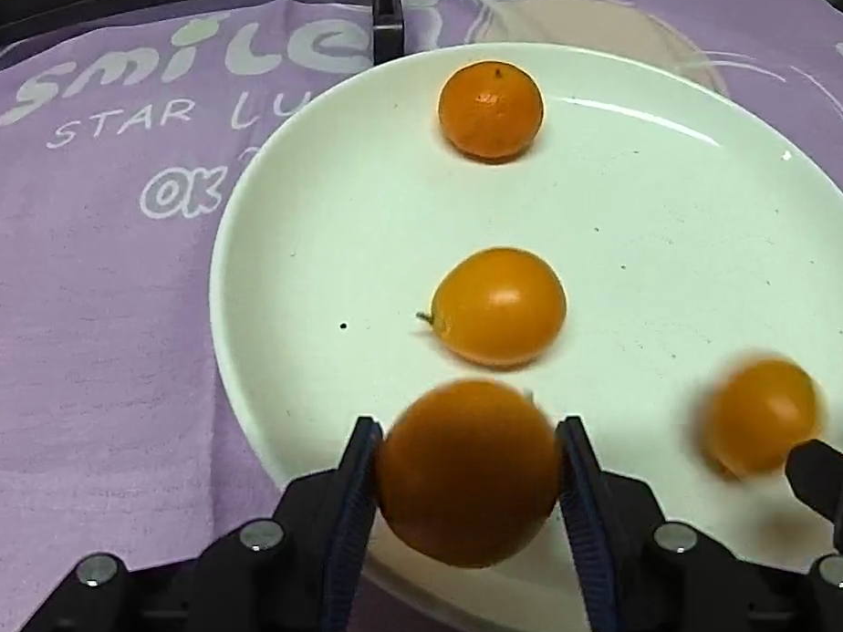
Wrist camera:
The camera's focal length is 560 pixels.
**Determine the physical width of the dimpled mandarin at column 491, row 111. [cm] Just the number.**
4.4

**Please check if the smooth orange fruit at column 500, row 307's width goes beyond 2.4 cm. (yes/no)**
yes

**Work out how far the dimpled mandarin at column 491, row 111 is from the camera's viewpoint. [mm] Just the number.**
217

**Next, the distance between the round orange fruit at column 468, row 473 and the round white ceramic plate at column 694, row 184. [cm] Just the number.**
19.8

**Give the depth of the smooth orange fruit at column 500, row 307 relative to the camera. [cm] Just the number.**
15.8

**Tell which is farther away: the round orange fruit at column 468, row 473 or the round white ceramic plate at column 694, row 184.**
round white ceramic plate

